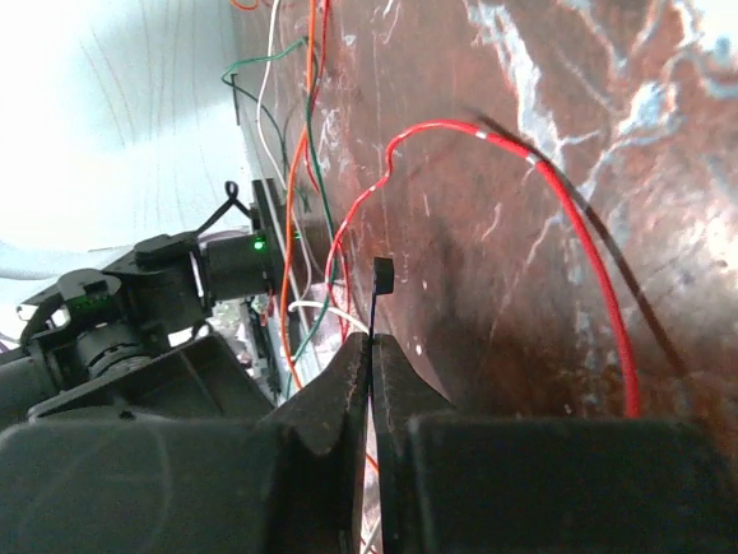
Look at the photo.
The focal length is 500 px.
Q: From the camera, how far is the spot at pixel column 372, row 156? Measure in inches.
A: 6.4
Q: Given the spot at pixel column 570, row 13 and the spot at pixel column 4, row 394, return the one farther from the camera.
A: spot at pixel column 4, row 394
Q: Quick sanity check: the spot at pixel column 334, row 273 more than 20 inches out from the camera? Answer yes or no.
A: no
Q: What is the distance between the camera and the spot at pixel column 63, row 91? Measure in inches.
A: 24.5
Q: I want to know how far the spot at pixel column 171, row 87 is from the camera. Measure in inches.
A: 26.1
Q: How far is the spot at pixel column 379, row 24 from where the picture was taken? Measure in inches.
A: 5.4
